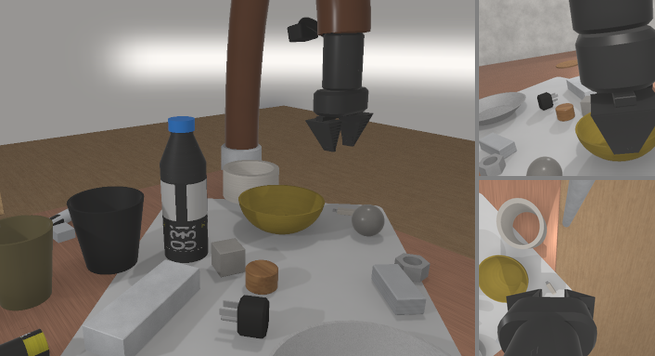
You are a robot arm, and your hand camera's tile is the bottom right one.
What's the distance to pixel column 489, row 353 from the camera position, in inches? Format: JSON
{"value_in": 11.9}
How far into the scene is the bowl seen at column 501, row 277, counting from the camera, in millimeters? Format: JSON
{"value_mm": 239}
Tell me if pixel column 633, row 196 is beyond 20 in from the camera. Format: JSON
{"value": true}
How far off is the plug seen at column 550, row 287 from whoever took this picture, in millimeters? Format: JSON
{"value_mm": 256}
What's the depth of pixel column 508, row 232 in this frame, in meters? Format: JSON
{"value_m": 0.196}
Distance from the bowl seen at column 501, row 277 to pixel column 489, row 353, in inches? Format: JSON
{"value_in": 11.7}
